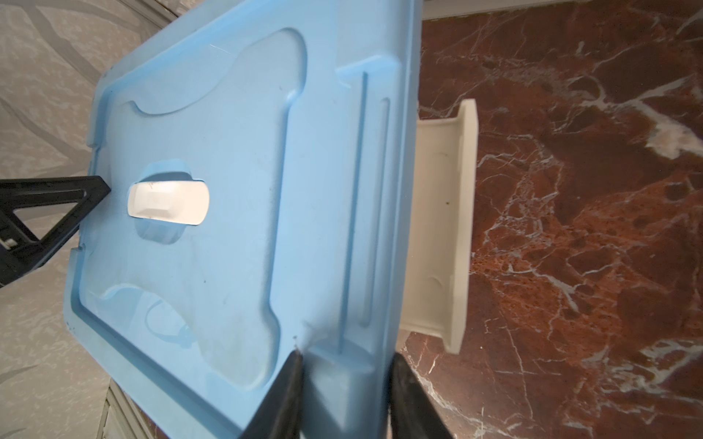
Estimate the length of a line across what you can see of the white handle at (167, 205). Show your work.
True size ≈ 2.4 cm
Opposite edges: (166, 221), (170, 181)
Size in the image = sqrt((170 - 166)^2 + (221 - 181)^2) = 40 px
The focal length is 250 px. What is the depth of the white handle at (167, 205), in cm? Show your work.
Depth = focal length * true size / size in the image = 250 * 2.4 / 40 = 15.0 cm
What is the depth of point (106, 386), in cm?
58.9
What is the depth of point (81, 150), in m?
0.453
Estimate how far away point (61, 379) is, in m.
0.515
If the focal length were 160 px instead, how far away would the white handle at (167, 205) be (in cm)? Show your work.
Depth = focal length * true size / size in the image = 160 * 2.4 / 40 = 9.6 cm
